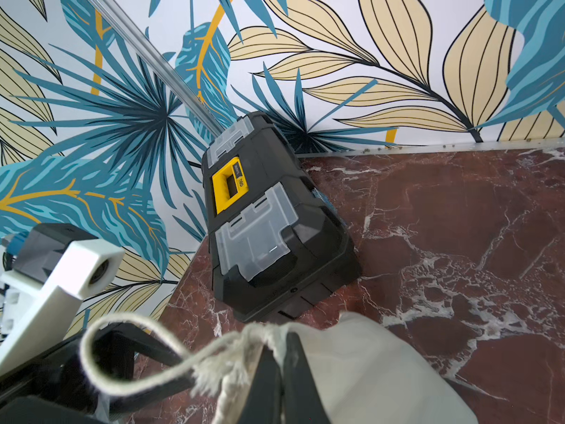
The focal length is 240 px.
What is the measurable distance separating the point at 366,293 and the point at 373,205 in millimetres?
162

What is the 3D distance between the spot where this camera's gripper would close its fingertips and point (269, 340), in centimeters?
1.1

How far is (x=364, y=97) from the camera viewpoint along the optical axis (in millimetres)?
470

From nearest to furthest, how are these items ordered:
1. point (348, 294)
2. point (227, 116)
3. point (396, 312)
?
point (396, 312) < point (348, 294) < point (227, 116)

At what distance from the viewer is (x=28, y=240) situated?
0.476 ft

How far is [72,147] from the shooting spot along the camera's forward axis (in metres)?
0.531

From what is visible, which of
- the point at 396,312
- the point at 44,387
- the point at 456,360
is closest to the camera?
the point at 44,387

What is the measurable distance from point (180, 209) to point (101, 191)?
205mm

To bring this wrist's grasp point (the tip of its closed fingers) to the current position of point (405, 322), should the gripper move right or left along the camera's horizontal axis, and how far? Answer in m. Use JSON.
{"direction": "right", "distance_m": 0.177}

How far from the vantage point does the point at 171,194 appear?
2.329 feet

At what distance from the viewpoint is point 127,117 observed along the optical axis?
1.983 feet

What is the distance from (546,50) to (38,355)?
59.5cm

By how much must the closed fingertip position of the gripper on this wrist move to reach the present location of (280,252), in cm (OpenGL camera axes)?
(-0.3, 0.1, -21.1)

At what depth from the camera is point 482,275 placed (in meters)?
0.326

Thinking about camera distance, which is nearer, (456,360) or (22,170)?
(456,360)

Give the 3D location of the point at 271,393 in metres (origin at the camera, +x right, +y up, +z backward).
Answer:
(-0.003, -0.046, -0.065)

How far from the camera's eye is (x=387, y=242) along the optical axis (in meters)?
0.419

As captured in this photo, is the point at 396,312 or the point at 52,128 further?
the point at 52,128

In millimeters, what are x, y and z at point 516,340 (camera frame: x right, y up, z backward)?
(272, -138, -280)

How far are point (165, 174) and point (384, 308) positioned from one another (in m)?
0.639

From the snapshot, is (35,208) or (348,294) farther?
(35,208)

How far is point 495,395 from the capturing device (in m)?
0.268

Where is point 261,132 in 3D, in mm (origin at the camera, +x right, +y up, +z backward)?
(-43, 150, -479)

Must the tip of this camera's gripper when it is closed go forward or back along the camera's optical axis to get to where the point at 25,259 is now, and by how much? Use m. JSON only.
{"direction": "forward", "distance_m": 0.050}

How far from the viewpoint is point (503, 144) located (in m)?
0.407

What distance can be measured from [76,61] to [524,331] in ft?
2.929

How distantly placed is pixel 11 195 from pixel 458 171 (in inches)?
33.46
